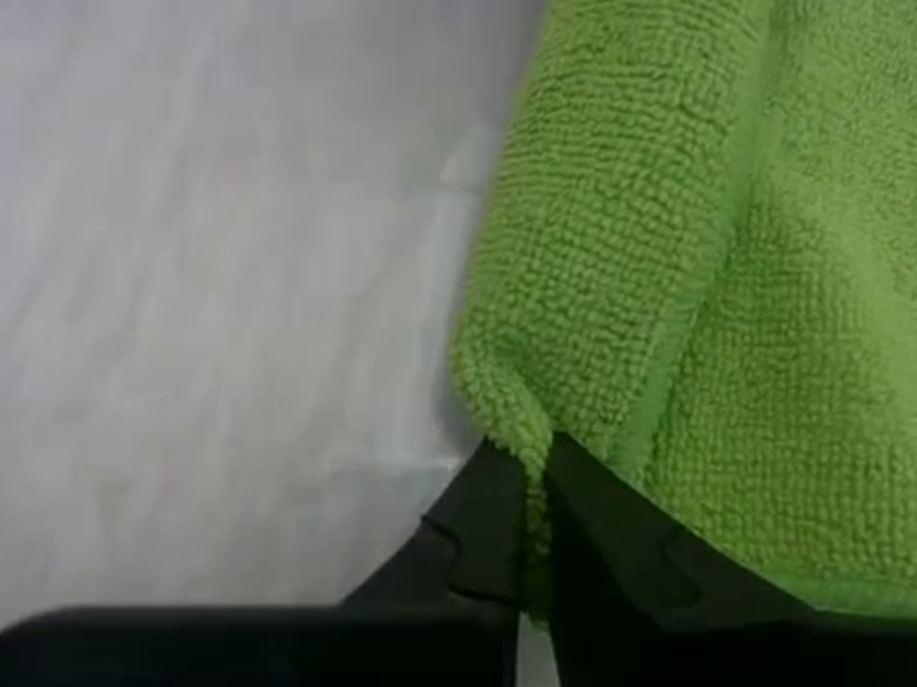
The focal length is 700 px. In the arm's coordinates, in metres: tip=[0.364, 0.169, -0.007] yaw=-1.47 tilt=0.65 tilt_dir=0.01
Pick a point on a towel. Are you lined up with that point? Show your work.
Towel: at (812, 273)
Going straight down, the gripper lands at: (532, 459)
Error right in the image ≈ 0.044 m
Error up in the image ≈ 0.029 m
Image right, in the arm's axes = (cos(yaw), sin(yaw)) = (cos(-1.47), sin(-1.47)) = (0.101, -0.995)
Image up, in the arm's axes = (-sin(yaw), cos(yaw)) = (0.995, 0.101)
Move = error right × image right + error up × image up = 0.044 × (0.101, -0.995) + 0.029 × (0.995, 0.101) = (0.033, -0.041) m
Target = tip + move = (0.364, 0.169) + (0.033, -0.041) = (0.397, 0.128) m
Length of the move = √(0.033² + (-0.041)²) = 0.053 m
Lined up (within 0.02 m)? 0.053 ≥ 0.02, so no
